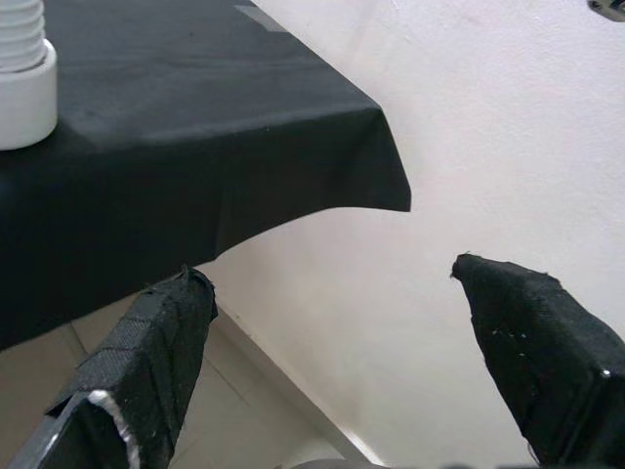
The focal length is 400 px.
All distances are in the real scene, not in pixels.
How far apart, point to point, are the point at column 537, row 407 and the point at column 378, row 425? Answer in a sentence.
The distance is about 808 mm.
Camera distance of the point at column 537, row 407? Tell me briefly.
75 mm from the camera.
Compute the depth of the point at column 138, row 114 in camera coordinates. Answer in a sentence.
The camera is 268 mm from the point at column 138, row 114.
